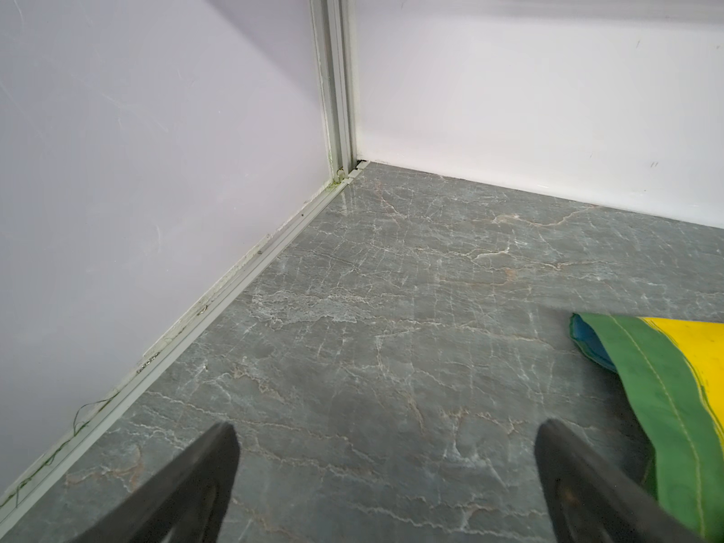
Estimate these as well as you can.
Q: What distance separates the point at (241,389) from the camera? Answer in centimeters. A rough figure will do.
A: 22 centimeters
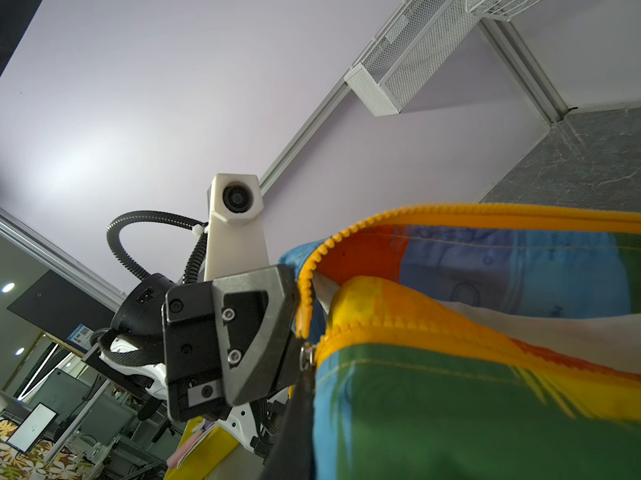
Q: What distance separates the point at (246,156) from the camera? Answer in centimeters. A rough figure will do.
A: 60 centimeters
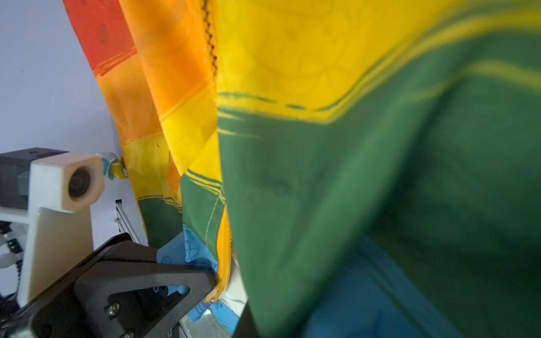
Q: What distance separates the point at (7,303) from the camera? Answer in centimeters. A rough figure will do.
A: 15 centimeters
